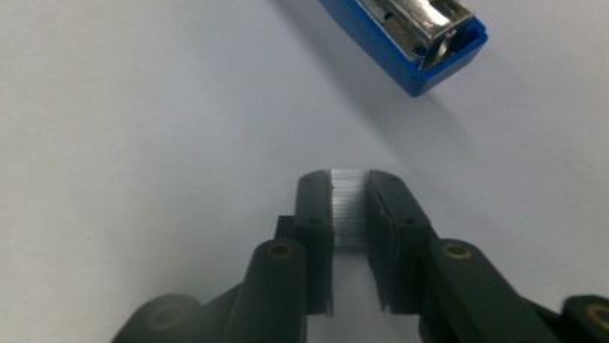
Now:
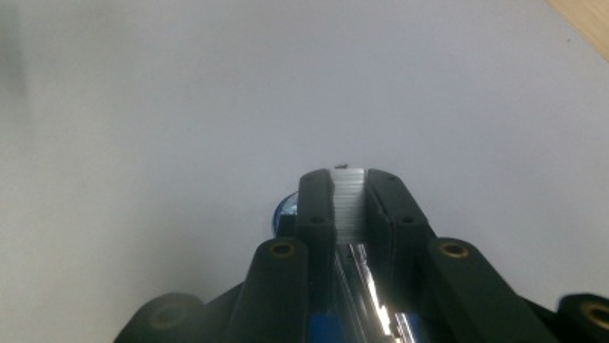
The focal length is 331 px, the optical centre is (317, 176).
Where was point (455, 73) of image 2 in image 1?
out of view
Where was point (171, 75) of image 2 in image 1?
out of view
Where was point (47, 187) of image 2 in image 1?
out of view
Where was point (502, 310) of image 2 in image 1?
on the gripper
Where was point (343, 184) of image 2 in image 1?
moved
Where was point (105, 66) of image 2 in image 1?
out of view
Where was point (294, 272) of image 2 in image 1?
on the gripper
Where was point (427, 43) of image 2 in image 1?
out of view
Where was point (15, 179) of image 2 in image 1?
out of view
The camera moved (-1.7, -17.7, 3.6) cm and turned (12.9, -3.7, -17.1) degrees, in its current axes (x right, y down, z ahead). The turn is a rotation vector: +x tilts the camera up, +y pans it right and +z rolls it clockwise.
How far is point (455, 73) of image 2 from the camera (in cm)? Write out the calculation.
Same point in image 1: out of view, so can't triangulate
Estimated depth ≈ 20.7 cm
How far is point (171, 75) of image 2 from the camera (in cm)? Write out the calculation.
Same point in image 1: out of view, so can't triangulate
Estimated depth ≈ 20.8 cm
